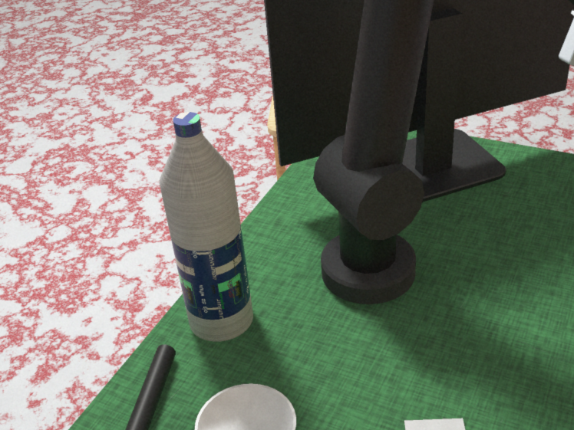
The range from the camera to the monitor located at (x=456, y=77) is 115.7 centimetres.
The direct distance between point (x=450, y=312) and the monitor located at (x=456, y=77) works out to 37.9 centimetres.
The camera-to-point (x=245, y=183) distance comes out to 269.4 centimetres.
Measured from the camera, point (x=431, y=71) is 113.3 centimetres away.
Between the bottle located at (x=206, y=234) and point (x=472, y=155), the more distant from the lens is point (x=472, y=155).
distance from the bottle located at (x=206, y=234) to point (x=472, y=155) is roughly 59.0 centimetres
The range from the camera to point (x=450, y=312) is 100.0 centimetres.
